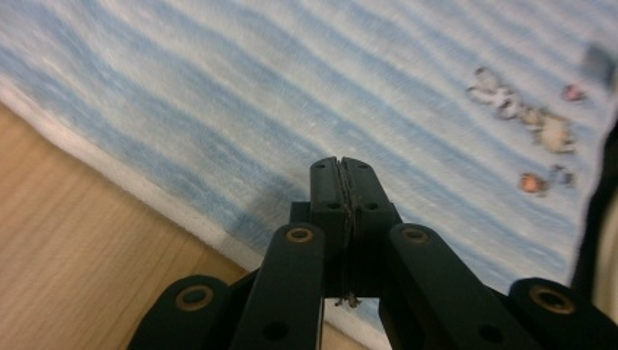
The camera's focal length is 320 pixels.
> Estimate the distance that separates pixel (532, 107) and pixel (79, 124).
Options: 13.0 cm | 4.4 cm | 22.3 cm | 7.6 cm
22.3 cm
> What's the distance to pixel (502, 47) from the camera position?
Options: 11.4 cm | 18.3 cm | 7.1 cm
18.3 cm
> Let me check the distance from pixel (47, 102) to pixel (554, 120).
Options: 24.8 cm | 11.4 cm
24.8 cm
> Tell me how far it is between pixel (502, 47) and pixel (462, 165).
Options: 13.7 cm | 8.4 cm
8.4 cm
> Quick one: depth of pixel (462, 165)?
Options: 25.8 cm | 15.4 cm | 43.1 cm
15.4 cm
